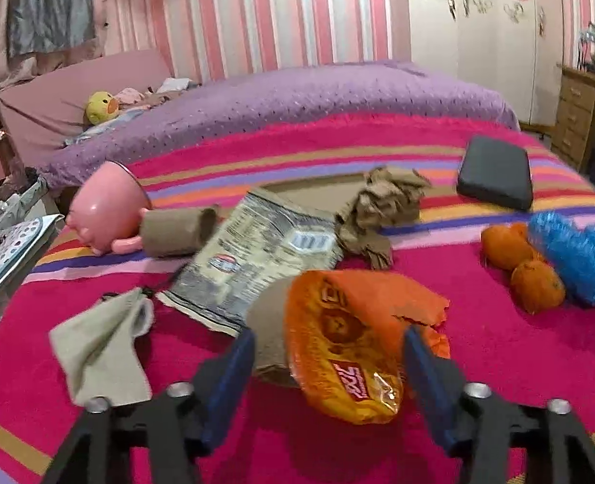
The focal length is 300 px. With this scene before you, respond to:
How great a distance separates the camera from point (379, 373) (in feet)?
0.382

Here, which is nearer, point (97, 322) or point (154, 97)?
point (97, 322)

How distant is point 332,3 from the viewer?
2.072m

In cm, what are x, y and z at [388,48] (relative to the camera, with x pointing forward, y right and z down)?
(229.7, 79.9, -185.5)

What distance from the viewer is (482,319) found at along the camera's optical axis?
14.4cm

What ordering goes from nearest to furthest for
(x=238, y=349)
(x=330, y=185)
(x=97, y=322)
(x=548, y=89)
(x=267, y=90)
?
(x=238, y=349) < (x=97, y=322) < (x=330, y=185) < (x=267, y=90) < (x=548, y=89)

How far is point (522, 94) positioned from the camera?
5.952ft

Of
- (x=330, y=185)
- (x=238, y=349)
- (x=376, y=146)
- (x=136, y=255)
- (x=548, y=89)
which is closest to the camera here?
(x=238, y=349)

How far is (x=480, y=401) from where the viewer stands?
60mm

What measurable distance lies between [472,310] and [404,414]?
0.253ft

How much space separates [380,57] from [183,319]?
295.3 cm

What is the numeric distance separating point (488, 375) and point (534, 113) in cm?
295.9

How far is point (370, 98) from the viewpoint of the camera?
87.3cm

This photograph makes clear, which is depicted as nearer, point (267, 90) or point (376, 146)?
point (376, 146)

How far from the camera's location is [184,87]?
2.352 meters

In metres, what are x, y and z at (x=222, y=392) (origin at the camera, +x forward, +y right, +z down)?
(0.077, -0.023, 0.043)

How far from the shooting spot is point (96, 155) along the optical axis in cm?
100.6

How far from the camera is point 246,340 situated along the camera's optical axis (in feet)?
0.344

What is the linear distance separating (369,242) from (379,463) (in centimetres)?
13.2

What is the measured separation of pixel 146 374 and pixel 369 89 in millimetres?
1017

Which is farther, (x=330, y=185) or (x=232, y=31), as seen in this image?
(x=232, y=31)

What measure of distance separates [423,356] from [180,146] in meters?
1.068

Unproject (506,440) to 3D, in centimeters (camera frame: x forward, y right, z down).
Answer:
(4.5, 4.7, 4.6)
